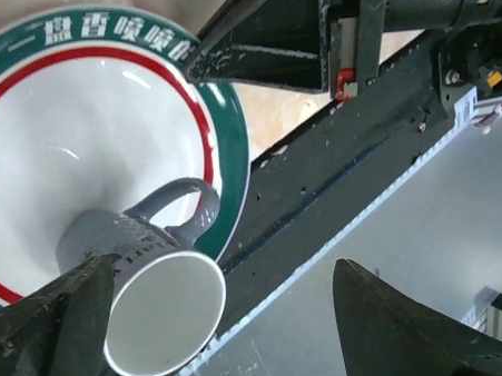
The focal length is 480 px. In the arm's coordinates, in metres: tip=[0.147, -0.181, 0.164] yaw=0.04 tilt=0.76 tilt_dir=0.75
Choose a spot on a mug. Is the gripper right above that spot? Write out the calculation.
Mug: at (167, 309)
Spot straight below the gripper: (57, 157)
Gap right in the image ≈ 0.017 m
Gap up in the image ≈ -0.057 m
Image right, in the arm's axes = (cos(yaw), sin(yaw)) = (cos(0.04), sin(0.04)) = (0.999, 0.040)
Image up, in the arm's axes = (-sin(yaw), cos(yaw)) = (-0.040, 0.999)
Move = gap right · image right + gap up · image up = 0.017 · (0.999, 0.040) + (-0.057) · (-0.040, 0.999) = (0.019, -0.056) m
New position = tip + move = (0.147, -0.181) + (0.019, -0.056) = (0.166, -0.237) m
Length of the move = √(0.019² + (-0.056)²) = 0.059 m
Lined up (within 0.02 m)? 0.059 ≥ 0.02, so no
